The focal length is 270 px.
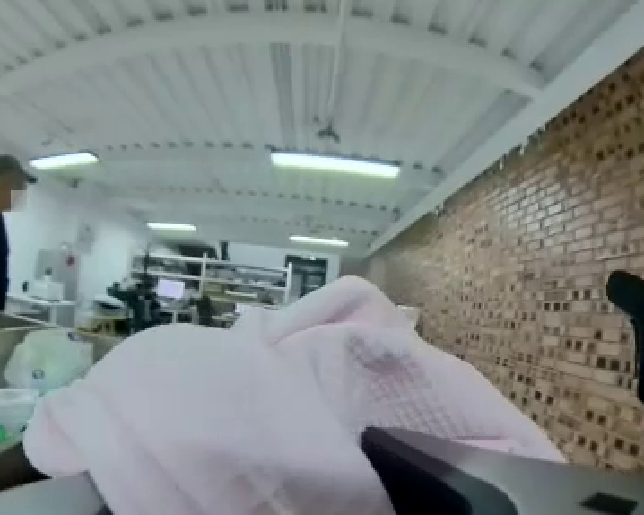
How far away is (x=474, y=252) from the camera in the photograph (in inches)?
86.58

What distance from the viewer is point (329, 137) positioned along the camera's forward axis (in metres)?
2.264

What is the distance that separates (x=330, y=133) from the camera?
88.19 inches

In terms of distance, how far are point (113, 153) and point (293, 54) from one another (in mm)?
3154

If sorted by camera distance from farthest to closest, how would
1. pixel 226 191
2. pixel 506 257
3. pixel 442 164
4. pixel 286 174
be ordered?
pixel 226 191 → pixel 286 174 → pixel 442 164 → pixel 506 257

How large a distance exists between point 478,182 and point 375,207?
8.598 ft

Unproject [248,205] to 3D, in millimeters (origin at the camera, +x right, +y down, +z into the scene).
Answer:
(-1386, -1013, 5085)

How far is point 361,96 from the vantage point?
2.237m

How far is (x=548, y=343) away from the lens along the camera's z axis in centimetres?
122.6

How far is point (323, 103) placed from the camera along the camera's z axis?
7.824 feet

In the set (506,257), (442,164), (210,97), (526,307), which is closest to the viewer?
(526,307)

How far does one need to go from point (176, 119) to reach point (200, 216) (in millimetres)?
2934

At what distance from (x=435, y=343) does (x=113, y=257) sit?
18.864ft

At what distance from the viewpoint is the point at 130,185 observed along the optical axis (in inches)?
181.52

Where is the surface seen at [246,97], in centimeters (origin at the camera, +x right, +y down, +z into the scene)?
(-67.9, -151.9, 237.2)

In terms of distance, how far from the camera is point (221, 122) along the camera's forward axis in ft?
9.132

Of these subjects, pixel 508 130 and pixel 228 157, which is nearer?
pixel 508 130

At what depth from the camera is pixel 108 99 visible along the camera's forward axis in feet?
7.271

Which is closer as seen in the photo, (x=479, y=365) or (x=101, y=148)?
(x=479, y=365)

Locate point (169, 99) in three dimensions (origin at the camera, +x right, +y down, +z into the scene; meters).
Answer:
(-1.478, -1.631, 2.357)

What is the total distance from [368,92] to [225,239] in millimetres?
4100

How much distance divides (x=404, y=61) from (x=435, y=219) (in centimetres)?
181.4

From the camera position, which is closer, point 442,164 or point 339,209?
point 442,164
